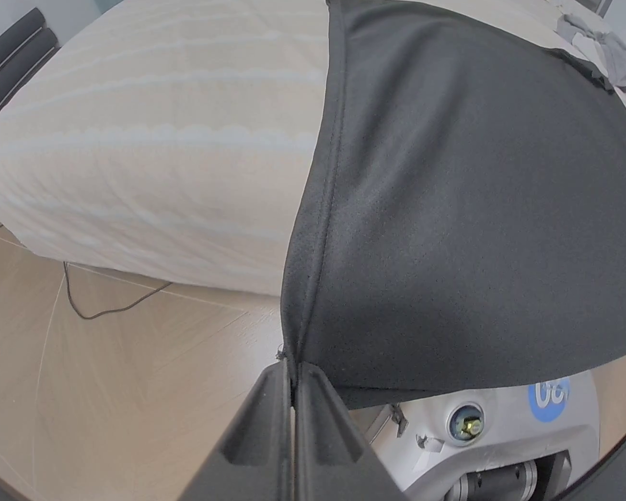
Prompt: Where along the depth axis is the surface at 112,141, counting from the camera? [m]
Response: 0.157 m

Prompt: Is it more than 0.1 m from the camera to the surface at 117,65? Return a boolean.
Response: true

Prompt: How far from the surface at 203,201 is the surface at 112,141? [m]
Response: 0.103 m

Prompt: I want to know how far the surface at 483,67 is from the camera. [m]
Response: 0.170 m

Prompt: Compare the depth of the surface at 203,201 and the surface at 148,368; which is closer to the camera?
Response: the surface at 203,201

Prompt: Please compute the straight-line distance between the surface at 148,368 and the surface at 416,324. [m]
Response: 0.587 m

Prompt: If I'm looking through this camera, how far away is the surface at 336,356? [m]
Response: 0.120 m

